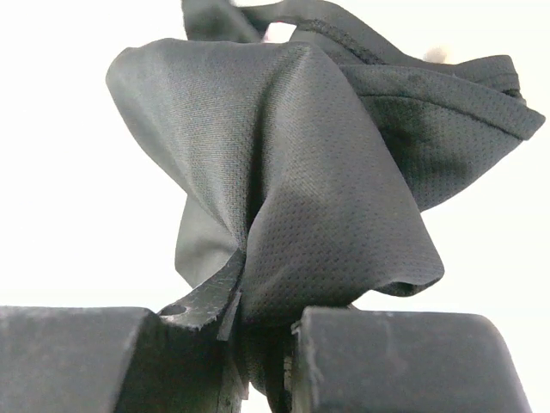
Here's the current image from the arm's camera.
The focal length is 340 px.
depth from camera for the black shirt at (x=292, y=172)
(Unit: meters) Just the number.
0.097
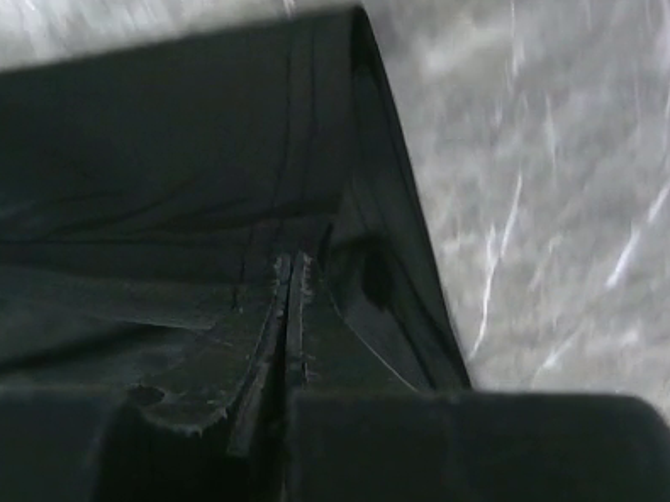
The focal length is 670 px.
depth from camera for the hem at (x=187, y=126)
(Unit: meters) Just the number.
0.230
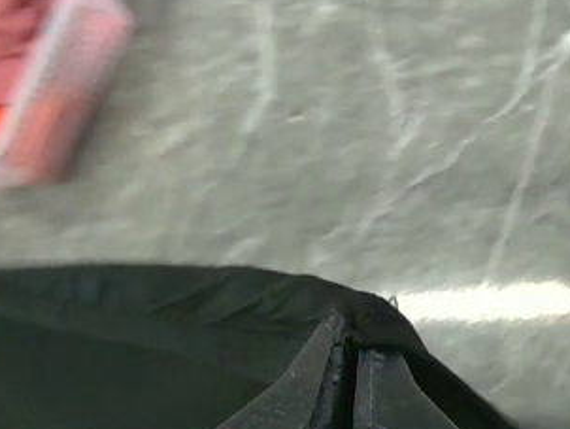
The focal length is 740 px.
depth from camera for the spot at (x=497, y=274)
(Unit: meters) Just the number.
0.510
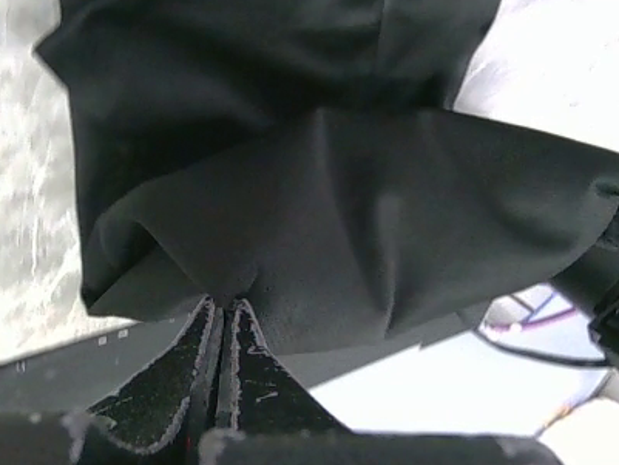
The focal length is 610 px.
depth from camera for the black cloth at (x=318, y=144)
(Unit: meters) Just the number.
0.210
